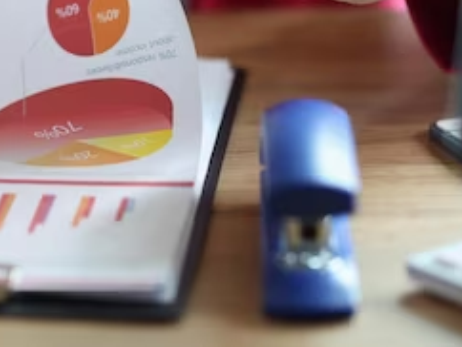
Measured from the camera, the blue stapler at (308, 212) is 78.6 centimeters away.
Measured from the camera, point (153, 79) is 90.6 centimeters away.
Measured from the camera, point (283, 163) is 80.3 centimeters away.
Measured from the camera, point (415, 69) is 104.5 centimeters away.
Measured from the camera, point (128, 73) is 90.7 centimeters away.
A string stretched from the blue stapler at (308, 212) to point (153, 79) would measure 13.5 centimeters.
